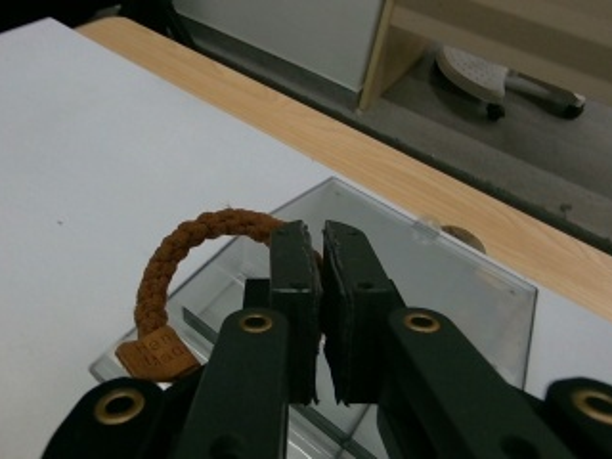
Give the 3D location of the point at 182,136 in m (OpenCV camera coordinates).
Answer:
(-0.117, -0.088, 0.385)

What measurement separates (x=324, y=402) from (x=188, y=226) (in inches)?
6.74

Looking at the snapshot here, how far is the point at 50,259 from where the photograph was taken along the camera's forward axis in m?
0.280

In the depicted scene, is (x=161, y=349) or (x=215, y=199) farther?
(x=215, y=199)

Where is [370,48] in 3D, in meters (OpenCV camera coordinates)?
(0.209, -0.597, 1.386)

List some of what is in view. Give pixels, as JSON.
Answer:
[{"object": "brown braided bracelet", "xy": [190, 245]}]

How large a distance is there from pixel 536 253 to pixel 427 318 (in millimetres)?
358

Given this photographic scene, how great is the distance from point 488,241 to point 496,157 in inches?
49.46

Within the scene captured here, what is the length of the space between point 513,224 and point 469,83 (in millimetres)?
1415

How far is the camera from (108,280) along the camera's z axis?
277 millimetres

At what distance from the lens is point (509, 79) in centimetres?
180.9

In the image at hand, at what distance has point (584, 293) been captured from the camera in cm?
35.6

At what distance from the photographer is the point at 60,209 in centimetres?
30.9

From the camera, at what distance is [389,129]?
60.18 inches

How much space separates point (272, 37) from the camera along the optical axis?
5.041ft

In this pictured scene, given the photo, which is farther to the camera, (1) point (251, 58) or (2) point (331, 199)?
(1) point (251, 58)

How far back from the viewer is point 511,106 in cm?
174.0

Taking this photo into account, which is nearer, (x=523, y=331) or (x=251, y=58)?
(x=523, y=331)
